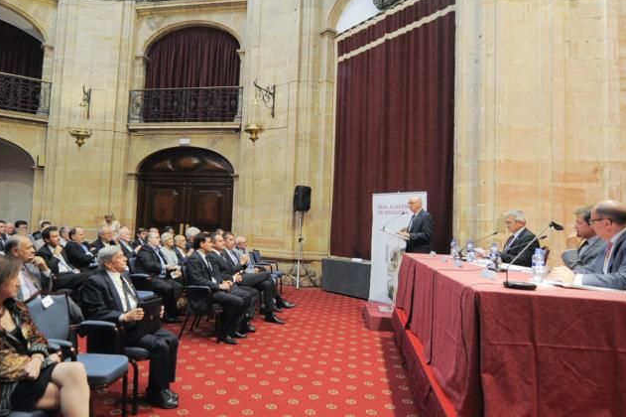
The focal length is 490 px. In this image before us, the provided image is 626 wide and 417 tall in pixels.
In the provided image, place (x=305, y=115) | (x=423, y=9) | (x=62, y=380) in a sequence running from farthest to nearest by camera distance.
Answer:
1. (x=305, y=115)
2. (x=423, y=9)
3. (x=62, y=380)

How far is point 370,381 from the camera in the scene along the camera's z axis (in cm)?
406

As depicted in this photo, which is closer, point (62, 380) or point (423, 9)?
point (62, 380)

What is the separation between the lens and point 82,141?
9.75 meters

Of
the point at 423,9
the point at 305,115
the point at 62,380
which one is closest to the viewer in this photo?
the point at 62,380

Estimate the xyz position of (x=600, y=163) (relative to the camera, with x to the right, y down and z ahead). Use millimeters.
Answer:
(3021, -487, 5538)

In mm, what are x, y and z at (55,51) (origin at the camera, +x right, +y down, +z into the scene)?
(-5626, -3429, 9941)

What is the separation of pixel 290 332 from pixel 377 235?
2604 mm

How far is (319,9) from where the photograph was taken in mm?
9600

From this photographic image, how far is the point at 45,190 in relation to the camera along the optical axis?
31.6 feet

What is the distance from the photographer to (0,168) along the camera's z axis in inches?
414

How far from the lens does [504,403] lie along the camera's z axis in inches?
91.1

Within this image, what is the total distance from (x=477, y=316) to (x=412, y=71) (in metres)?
6.10

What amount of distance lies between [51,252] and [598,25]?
22.1ft

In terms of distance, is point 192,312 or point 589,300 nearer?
point 589,300

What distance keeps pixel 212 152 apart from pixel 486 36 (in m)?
6.37

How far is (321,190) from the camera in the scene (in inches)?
373

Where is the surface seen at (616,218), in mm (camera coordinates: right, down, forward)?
(1663, 54, 2905)

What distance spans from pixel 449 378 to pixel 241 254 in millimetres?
4885

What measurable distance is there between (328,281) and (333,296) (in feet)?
1.58

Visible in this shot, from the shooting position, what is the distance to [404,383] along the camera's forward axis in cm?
408

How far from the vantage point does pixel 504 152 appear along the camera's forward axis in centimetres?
568
